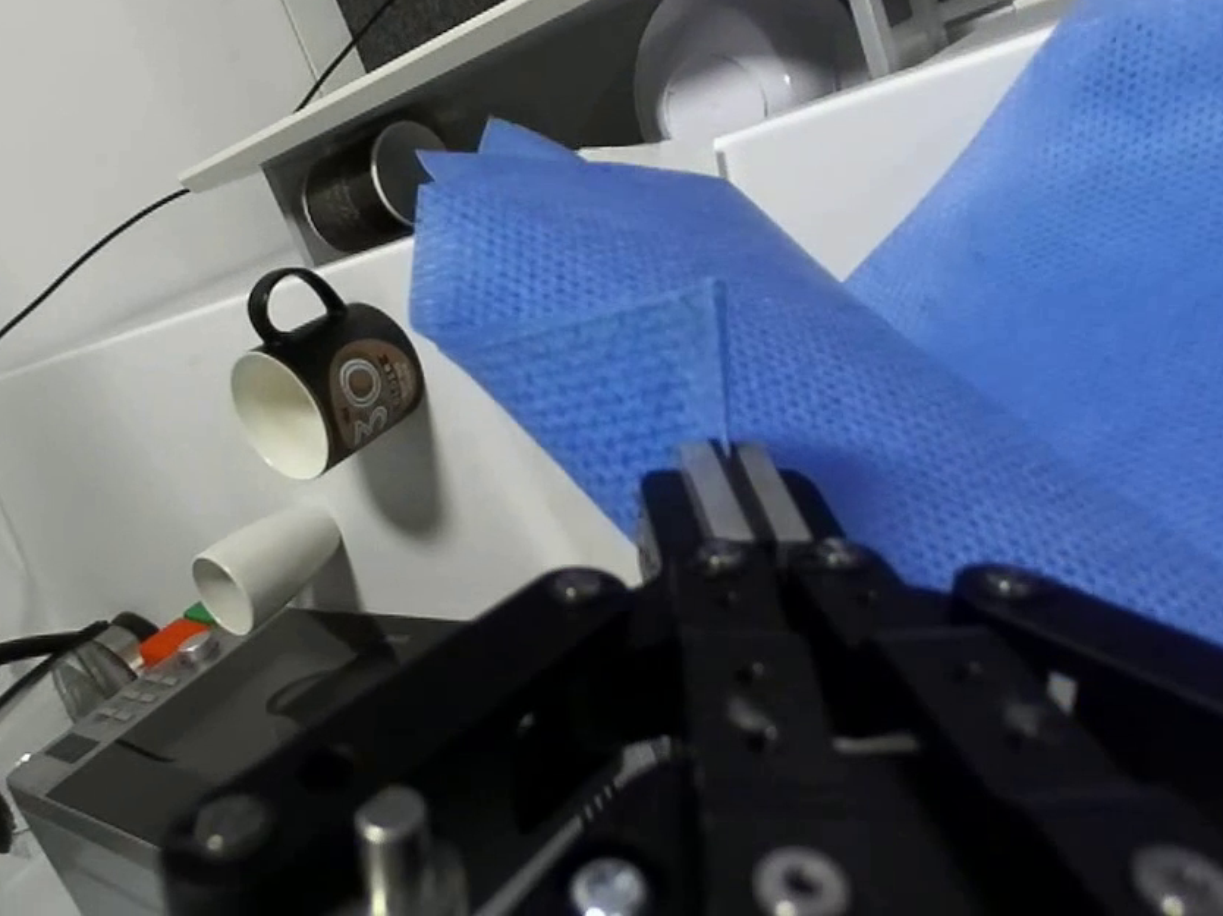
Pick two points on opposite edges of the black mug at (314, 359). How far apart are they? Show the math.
True size ≈ 11.4 cm
Edge pixels: (238, 413), (383, 312)
Apparent size = sqrt((383 - 238)^2 + (413 - 312)^2) = 177 px
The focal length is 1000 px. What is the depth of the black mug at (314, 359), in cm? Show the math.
Depth = focal length * true size / apparent size = 1000 * 11.4 / 177 = 64.4 cm
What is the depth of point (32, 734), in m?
1.137
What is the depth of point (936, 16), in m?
0.564
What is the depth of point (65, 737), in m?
0.792
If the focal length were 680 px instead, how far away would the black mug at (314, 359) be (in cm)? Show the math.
Depth = focal length * true size / apparent size = 680 * 11.4 / 177 = 43.8 cm
